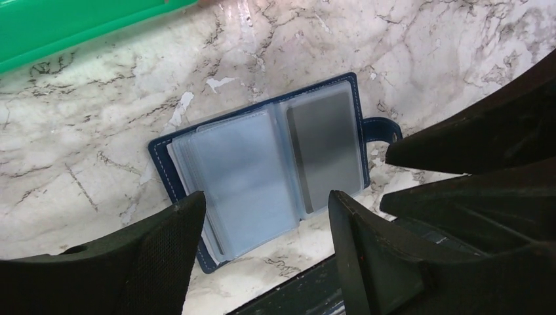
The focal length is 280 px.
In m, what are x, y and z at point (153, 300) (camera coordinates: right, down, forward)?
(-0.039, 0.042, 0.086)

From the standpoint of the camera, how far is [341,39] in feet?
0.694

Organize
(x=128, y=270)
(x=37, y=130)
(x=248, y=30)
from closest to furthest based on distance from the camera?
1. (x=128, y=270)
2. (x=37, y=130)
3. (x=248, y=30)

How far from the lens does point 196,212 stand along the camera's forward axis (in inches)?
5.09

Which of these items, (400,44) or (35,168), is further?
(400,44)

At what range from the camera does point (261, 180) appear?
19.7 cm

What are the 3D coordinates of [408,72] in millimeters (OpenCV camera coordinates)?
(114, -79, 252)

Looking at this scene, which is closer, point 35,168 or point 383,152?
point 35,168

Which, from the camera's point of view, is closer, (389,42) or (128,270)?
(128,270)

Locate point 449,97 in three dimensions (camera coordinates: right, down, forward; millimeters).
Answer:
(172, -65, 288)

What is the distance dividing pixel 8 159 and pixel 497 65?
428 mm

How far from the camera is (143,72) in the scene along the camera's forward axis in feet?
0.519

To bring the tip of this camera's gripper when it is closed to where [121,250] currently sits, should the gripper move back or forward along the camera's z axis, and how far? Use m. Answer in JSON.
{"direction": "back", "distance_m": 0.077}

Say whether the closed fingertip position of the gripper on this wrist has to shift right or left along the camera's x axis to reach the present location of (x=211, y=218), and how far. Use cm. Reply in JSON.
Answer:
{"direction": "left", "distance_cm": 3.9}

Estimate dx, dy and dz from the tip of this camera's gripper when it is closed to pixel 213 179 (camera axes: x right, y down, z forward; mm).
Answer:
(-36, -7, 32)

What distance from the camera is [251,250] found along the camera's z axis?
20.8 centimetres

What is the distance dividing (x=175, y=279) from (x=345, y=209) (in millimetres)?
70

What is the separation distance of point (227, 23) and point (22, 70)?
106mm

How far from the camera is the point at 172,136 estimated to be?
0.170m

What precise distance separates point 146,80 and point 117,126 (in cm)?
3.1

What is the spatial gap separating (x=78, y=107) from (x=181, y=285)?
11.0 centimetres

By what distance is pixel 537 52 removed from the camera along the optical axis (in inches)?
13.51

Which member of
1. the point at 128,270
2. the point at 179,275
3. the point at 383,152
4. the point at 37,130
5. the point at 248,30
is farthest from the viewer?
the point at 383,152

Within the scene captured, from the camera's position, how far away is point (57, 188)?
0.504 ft

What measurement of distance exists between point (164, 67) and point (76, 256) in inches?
4.93

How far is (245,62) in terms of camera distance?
18.3 cm

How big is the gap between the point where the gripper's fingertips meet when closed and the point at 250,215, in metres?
0.056
